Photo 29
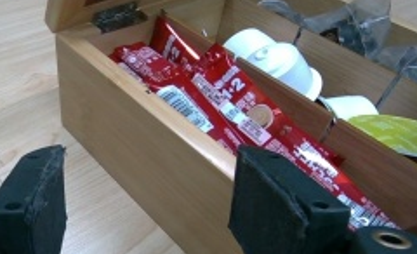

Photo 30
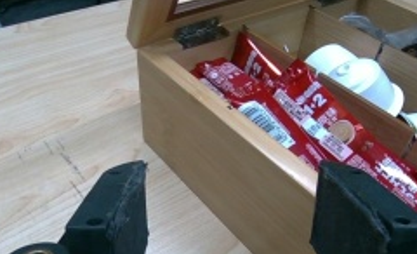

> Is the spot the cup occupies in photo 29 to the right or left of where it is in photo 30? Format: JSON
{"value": "left"}
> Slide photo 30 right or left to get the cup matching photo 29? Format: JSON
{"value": "left"}
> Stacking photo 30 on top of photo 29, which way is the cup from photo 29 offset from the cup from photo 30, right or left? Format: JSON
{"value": "left"}
